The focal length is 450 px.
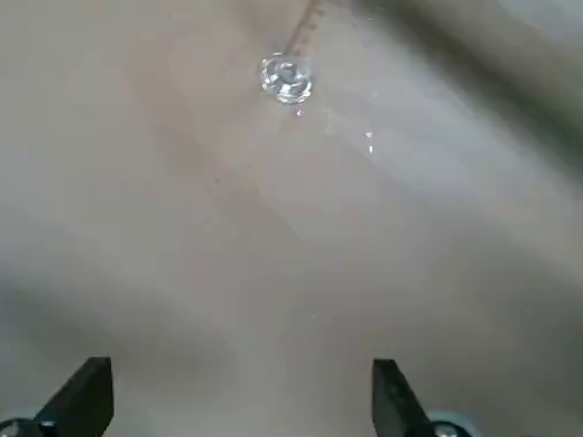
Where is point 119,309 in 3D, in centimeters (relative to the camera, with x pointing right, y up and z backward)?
(-12.3, -6.5, -31.0)

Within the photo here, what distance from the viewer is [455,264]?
44.9 cm

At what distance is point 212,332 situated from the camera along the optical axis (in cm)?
32.9

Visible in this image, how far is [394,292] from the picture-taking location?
0.407m

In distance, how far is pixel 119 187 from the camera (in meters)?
0.346

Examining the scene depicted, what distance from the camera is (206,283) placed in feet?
1.125

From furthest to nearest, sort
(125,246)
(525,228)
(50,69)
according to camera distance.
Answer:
(525,228) → (50,69) → (125,246)

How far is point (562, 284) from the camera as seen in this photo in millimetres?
498

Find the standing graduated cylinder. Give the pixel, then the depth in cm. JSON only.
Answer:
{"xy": [286, 78], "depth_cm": 46.4}

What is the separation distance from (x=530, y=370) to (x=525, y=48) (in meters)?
0.481

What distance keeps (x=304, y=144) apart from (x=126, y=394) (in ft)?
0.883

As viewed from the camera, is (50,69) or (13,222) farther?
(50,69)

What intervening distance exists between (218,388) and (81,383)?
8.35 inches

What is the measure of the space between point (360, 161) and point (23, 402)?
13.72 inches

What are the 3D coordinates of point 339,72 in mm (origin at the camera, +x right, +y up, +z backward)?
(53, 163, -498)

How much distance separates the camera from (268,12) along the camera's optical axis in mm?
494

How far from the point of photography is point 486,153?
53.9 centimetres

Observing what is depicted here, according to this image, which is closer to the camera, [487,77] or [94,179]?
[94,179]
